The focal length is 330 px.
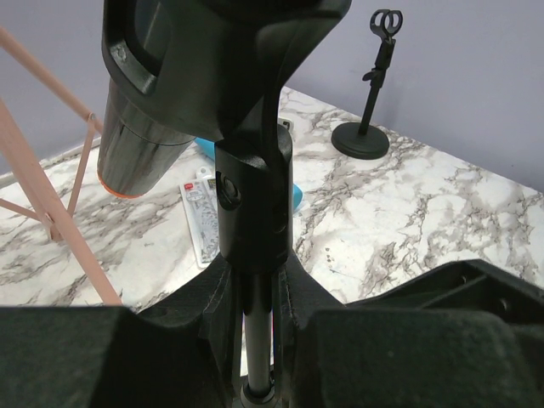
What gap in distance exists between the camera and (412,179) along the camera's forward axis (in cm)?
58.4

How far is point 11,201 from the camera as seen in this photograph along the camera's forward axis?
47.5 cm

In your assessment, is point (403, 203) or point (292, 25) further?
point (403, 203)

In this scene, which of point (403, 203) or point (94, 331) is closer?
point (94, 331)

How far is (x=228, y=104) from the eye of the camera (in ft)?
0.27

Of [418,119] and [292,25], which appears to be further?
[418,119]

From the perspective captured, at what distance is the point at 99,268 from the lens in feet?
0.99

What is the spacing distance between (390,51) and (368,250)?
321mm

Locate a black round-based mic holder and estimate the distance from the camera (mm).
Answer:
[253,212], 93 mm

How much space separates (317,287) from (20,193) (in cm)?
55.6

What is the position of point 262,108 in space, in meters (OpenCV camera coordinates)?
(-0.003, -0.024, 0.081)

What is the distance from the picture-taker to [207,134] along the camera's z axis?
9.2 centimetres

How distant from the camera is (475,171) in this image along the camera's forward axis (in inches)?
24.41

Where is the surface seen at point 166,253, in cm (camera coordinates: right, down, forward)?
(-14.0, 5.9, 42.9)

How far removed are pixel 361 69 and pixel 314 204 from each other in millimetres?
376

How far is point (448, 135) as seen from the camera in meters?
0.67

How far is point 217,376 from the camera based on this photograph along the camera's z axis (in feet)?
0.23

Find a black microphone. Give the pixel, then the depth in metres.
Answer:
(140, 127), 0.109 metres
